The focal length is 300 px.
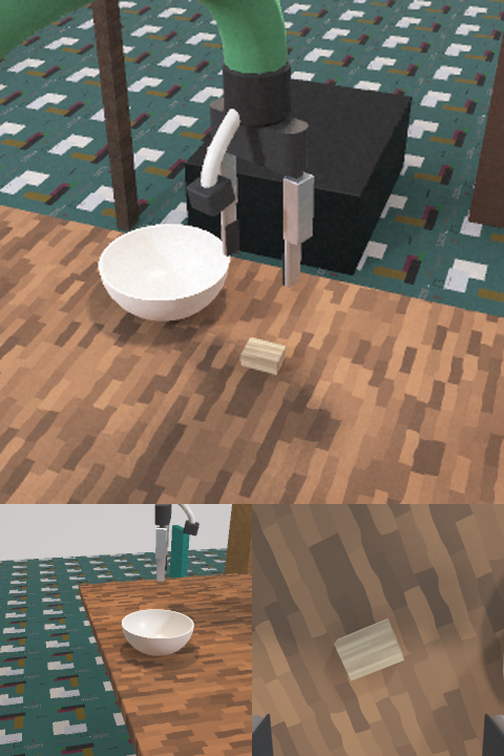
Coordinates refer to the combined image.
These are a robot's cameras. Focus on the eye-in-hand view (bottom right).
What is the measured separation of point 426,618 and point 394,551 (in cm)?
5.4

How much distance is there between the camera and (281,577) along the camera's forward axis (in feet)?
0.706

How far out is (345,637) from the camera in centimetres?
21.4

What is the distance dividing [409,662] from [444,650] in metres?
0.028

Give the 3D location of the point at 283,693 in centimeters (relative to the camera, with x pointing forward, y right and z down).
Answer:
(23.3, -7.6, 5.0)

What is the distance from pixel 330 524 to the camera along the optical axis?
0.207 metres

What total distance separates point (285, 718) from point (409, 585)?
0.144m

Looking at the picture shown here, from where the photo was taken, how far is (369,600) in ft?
0.711

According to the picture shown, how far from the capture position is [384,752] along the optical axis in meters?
0.240

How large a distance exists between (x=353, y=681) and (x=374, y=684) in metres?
0.016

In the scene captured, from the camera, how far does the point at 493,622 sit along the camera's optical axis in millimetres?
217

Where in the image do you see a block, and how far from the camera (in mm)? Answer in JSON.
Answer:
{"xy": [369, 649], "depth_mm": 207}

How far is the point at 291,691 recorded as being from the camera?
9.14 inches

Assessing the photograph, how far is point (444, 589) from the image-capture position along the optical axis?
21.4cm

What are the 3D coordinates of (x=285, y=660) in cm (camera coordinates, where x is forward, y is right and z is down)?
(22.7, -7.2, 2.4)
